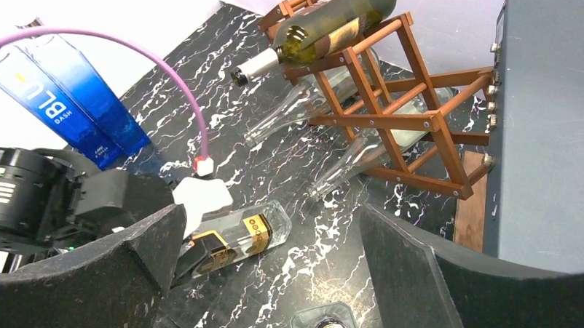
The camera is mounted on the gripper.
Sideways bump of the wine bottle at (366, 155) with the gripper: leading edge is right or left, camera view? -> right
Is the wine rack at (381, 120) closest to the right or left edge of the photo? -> right
